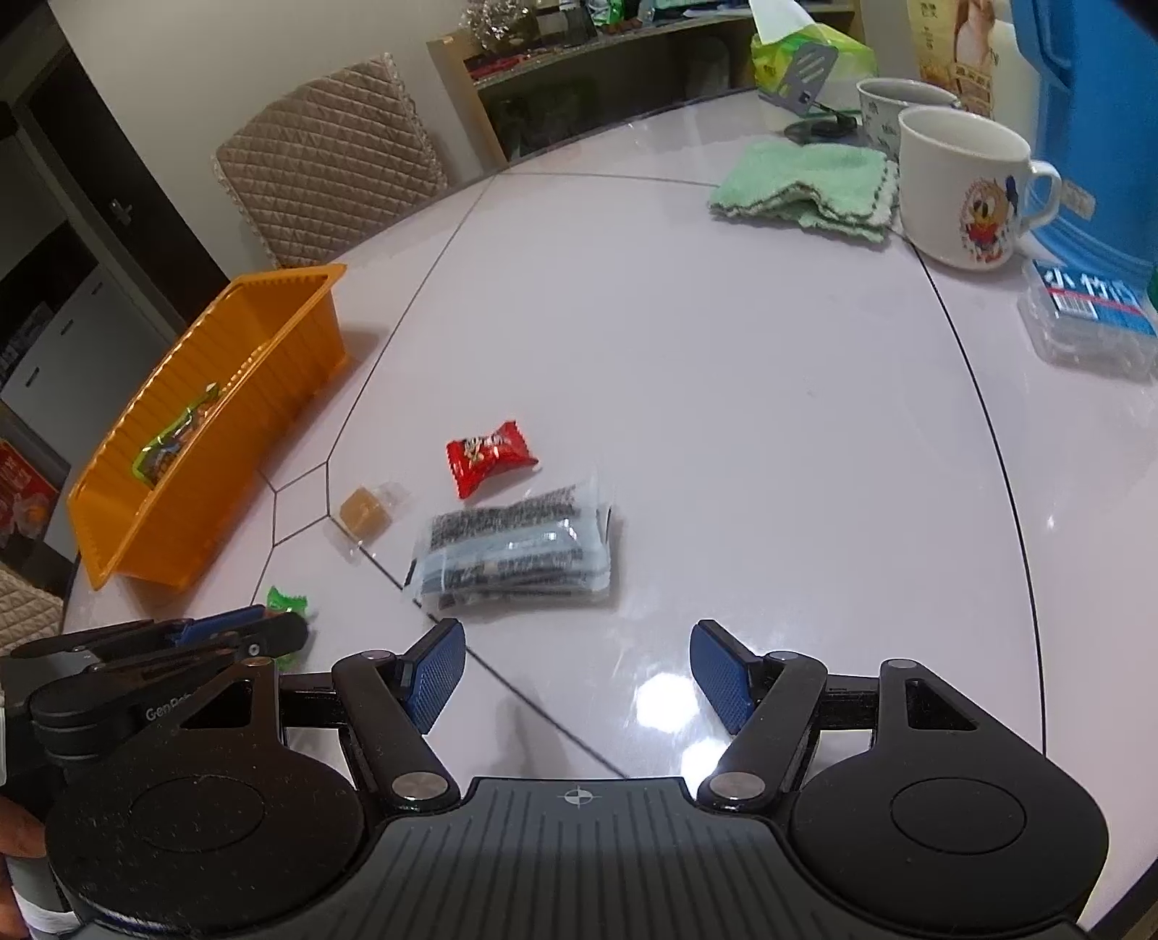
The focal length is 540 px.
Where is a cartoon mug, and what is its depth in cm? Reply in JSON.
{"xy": [967, 171], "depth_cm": 18.9}
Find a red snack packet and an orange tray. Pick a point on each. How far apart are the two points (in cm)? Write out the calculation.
Red snack packet: pixel (476, 458), depth ≈ 25.1 cm
Orange tray: pixel (275, 366), depth ≈ 31.2 cm
Offset in the image plane ≈ 16.8 cm
Depth offset = 31.2 − 25.1 = 6.1 cm
Straight-line distance = √(offset in the image plane² + depth offset²) = √(16.8² + 6.1²) = 17.9 cm
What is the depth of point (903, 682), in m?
0.076
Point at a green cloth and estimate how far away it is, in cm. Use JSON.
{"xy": [838, 187], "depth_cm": 28.2}
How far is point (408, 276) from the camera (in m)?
0.426
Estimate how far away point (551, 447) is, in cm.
26.5
